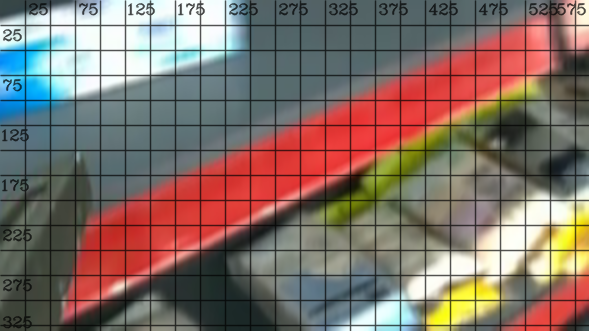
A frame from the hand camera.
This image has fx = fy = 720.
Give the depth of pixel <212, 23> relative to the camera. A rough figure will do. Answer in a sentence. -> Relative to the camera, pixel <212, 23> sits at a depth of 45 centimeters.
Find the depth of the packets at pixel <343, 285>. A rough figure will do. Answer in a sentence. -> From where the picture was taken, the packets at pixel <343, 285> are about 81 centimeters away.
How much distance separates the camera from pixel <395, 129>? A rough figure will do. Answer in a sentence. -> The distance from the camera to pixel <395, 129> is 46 centimeters.
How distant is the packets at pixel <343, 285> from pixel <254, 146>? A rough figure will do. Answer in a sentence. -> The 3D distance between pixel <254, 146> and the packets at pixel <343, 285> comes to 44 centimeters.
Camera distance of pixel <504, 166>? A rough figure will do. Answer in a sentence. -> The distance between the lens and pixel <504, 166> is 92 centimeters.
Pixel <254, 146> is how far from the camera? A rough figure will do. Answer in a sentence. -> In this image, the depth of pixel <254, 146> is roughly 40 centimeters.
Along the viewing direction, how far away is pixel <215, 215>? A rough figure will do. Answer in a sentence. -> Pixel <215, 215> appears at a camera distance of 40 centimeters.
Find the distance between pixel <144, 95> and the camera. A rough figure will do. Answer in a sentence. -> From the viewpoint of this photo, pixel <144, 95> is 43 centimeters away.
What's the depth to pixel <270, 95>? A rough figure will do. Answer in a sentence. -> The camera's distance to pixel <270, 95> comes out to 43 centimeters.
